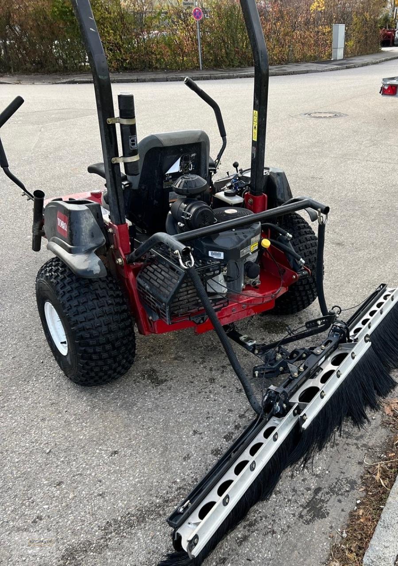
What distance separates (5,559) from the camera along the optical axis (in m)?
1.87

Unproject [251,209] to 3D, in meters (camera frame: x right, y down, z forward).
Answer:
(0.30, -0.42, 2.91)

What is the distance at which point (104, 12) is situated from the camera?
16.1m

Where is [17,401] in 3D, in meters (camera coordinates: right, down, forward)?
(-0.95, 0.62, 2.67)

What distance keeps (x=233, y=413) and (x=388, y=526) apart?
87 cm

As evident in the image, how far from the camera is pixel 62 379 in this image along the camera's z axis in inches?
111

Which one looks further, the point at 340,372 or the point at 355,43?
the point at 355,43

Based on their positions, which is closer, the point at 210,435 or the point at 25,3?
the point at 210,435

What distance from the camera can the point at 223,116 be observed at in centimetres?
927

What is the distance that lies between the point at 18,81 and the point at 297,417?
641 inches

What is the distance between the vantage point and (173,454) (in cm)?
232

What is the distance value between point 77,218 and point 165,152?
0.63m

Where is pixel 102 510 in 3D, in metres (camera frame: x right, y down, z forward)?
(-0.39, 0.92, 2.06)

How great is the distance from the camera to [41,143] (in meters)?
8.00

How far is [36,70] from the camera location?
57.4ft

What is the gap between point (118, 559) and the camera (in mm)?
1871

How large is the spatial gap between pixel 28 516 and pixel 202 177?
1.95m

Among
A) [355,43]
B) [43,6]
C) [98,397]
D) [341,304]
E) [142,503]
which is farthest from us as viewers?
[355,43]

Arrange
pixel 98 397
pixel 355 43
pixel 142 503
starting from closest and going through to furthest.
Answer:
pixel 142 503, pixel 98 397, pixel 355 43

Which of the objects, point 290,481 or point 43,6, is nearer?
point 290,481

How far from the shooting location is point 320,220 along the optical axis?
2.49m

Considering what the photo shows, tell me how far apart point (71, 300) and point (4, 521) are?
0.98 meters

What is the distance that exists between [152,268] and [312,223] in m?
2.83
